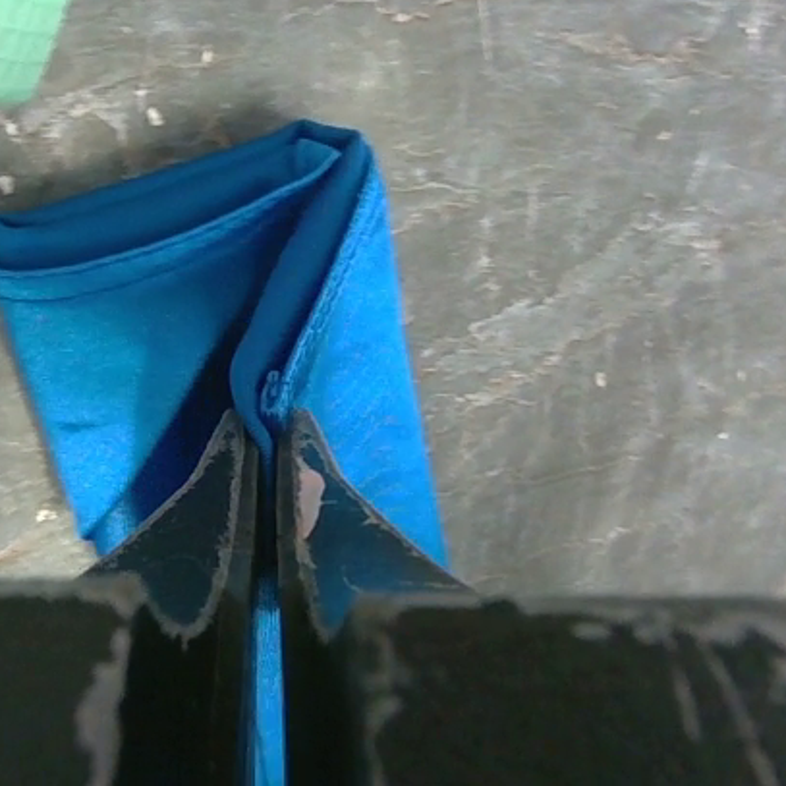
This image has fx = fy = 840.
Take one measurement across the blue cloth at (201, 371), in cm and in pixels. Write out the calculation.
Real size ≈ 8.1 cm
Edge pixels: (31, 400), (402, 337)
Size in pixels = √((402 - 31)² + (400 - 337)²) = 376 px
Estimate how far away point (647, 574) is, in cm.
31.4
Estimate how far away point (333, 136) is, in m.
0.17
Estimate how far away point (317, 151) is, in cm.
16.3
